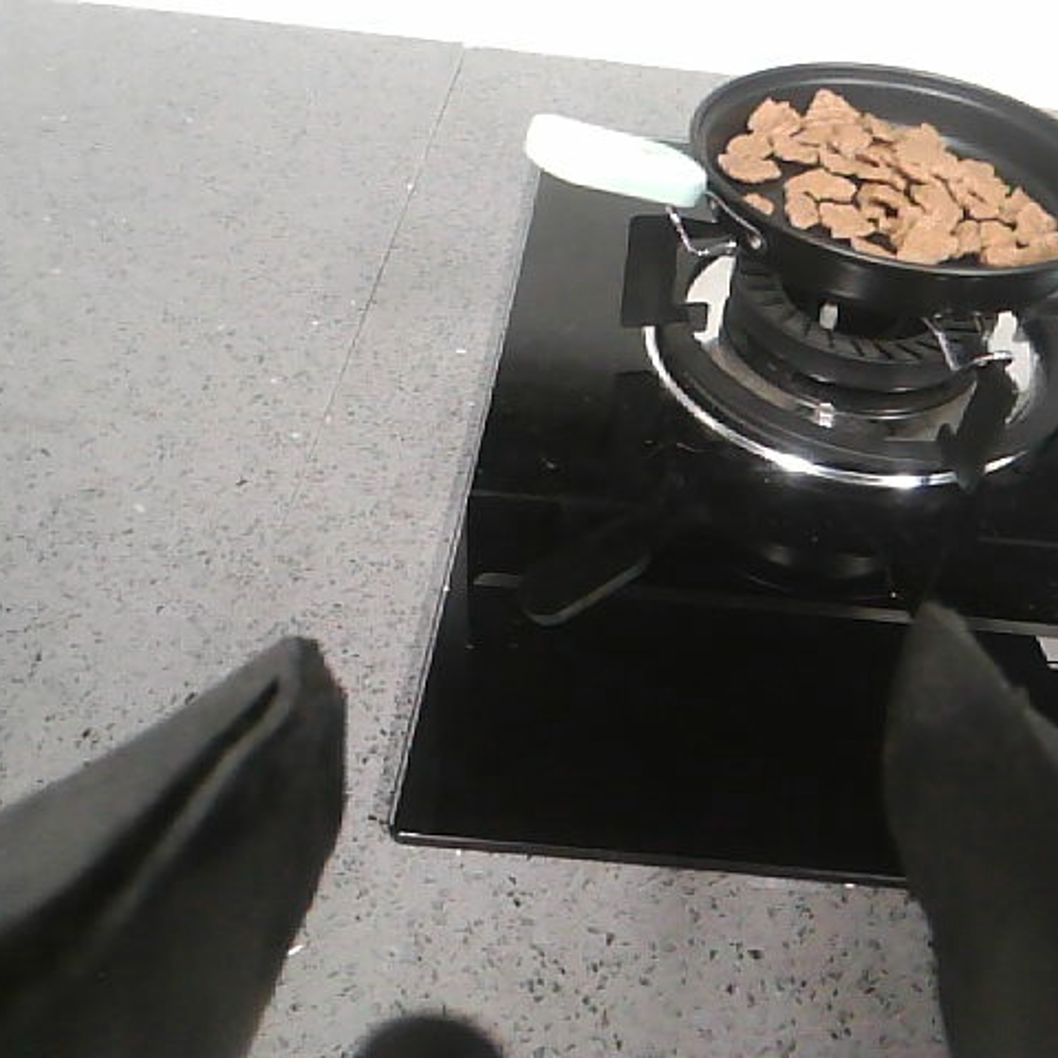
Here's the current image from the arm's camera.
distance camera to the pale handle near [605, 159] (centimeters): 33.0
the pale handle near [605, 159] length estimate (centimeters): 6.2
